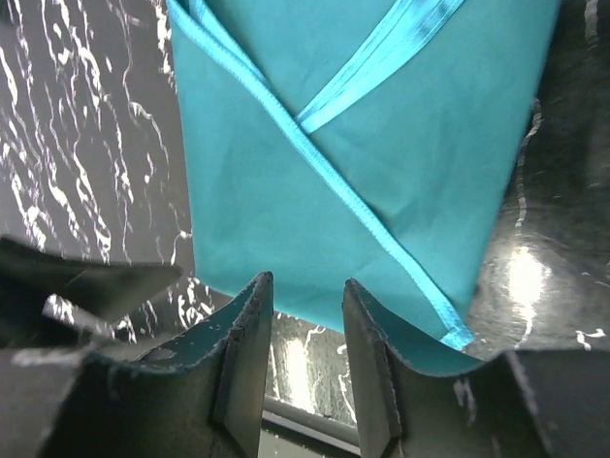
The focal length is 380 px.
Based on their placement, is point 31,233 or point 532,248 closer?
point 532,248

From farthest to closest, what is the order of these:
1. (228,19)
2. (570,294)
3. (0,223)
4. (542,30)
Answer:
(0,223) > (228,19) > (570,294) > (542,30)

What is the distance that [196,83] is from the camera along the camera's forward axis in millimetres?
265

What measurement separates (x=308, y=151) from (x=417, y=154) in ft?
0.219

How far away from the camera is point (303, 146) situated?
0.237 meters

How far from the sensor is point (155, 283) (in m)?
0.280

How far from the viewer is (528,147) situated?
178 mm

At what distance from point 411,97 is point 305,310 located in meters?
0.146

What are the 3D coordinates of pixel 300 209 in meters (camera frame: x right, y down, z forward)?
(-0.003, -0.013, 0.250)

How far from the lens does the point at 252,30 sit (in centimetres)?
23.2

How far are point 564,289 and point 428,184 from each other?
86 mm

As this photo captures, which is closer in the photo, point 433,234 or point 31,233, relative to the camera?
point 433,234

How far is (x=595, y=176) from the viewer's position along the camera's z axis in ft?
0.551

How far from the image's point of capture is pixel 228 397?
7.3 cm

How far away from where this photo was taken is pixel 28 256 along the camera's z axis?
0.251 m

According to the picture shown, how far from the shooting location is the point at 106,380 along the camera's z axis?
0.119 ft

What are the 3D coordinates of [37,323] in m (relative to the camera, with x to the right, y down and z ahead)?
(-0.179, 0.063, 0.252)

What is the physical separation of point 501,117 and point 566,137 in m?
0.031

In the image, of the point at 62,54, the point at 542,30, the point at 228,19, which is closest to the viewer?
the point at 542,30

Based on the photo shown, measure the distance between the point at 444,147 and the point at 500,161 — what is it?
0.029 meters

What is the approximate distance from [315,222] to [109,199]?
0.232 metres

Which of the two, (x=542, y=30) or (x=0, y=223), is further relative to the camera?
(x=0, y=223)

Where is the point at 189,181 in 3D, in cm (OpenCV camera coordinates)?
(-8.9, -3.6, 29.2)
